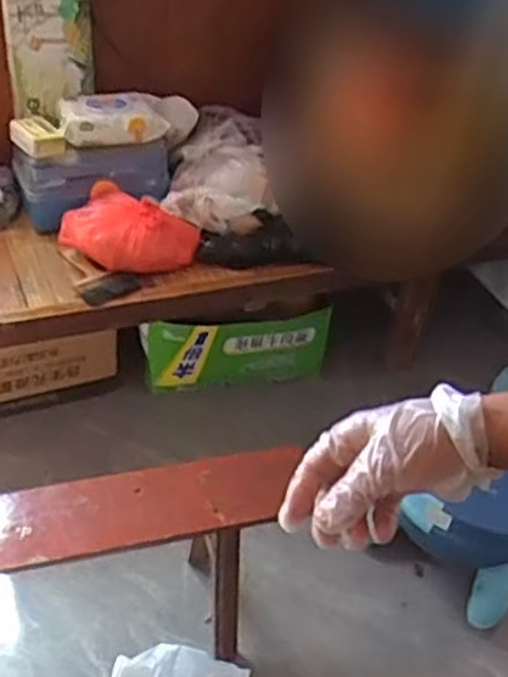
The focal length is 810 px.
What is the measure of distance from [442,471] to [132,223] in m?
1.202

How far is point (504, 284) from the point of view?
2.084m

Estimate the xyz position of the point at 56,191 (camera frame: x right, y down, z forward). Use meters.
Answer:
(-0.408, -0.303, 1.661)

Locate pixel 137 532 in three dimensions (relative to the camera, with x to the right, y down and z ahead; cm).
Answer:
(-17.5, 29.1, 119.9)

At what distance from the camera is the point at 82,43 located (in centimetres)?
172.9

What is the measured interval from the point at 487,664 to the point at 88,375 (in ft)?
3.291

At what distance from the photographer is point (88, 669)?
137.3 cm

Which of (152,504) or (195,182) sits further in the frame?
(195,182)

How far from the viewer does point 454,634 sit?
1.476 m

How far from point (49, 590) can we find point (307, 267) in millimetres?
805

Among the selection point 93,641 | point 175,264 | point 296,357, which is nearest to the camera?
point 93,641

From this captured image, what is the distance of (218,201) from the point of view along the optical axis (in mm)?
1715

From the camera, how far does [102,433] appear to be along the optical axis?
1.843 meters

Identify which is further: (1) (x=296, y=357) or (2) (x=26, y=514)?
(1) (x=296, y=357)

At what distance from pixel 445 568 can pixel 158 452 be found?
70.1 centimetres

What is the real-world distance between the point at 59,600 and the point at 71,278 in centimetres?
61.8

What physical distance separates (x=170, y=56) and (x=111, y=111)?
1.300 ft

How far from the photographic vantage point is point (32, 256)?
5.510 feet

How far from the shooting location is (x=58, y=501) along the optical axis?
123.3 centimetres

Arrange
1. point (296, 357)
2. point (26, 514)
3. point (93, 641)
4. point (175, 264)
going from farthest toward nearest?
point (296, 357)
point (175, 264)
point (93, 641)
point (26, 514)

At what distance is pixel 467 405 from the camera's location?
483 mm

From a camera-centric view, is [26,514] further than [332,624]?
No

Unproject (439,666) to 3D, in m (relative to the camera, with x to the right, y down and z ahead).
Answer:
(0.330, 0.584, 1.433)
